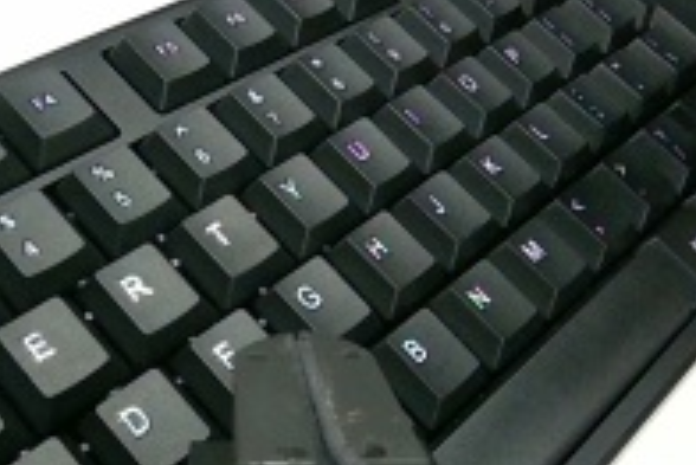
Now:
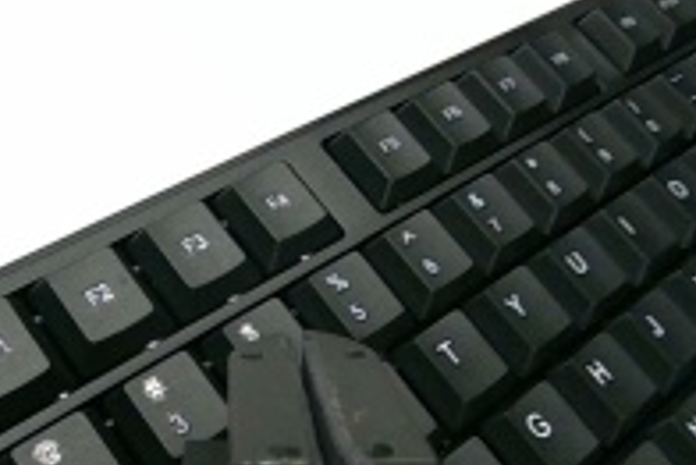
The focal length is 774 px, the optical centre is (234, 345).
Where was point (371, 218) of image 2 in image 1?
[148, 118]
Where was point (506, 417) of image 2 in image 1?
[275, 290]
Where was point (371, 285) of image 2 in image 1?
[138, 176]
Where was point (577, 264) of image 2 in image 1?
[359, 152]
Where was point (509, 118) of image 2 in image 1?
[296, 25]
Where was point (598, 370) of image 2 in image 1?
[375, 246]
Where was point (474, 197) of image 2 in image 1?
[253, 94]
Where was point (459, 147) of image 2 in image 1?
[241, 50]
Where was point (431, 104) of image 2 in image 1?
[214, 13]
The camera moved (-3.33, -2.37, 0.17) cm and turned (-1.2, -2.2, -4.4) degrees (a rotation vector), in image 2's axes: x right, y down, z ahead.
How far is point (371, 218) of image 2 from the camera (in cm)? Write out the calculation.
In image 1: (148, 118)
Lens distortion: small
Without the rotation = (148, 118) rotated by (1.2, 2.2, 4.4) degrees = (196, 96)
Shift in x = 196 - 371 = -175 px
Pixels from centre = 196 - 234 = -38 px
Depth = (focal length * move right - pixels from centre * move ahead) / shift = (774 * (-3.33) - (-38) * 0.17) / (-175) = (-2577.42 - (-6.46)) / (-175) = -2570.96 / (-175) = 14.7 cm
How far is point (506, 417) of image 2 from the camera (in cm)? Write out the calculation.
In image 1: (275, 290)
Lens distortion: small
Without the rotation = (275, 290) rotated by (1.2, 2.2, 4.4) degrees = (310, 278)
Shift in x = 310 - 506 = -196 px
Pixels from centre = 310 - 234 = 76 px
Depth = (focal length * move right - pixels from centre * move ahead) / shift = (774 * (-3.33) - 76 * 0.17) / (-196) = (-2577.42 - 12.92) / (-196) = -2590.34 / (-196) = 13.2 cm
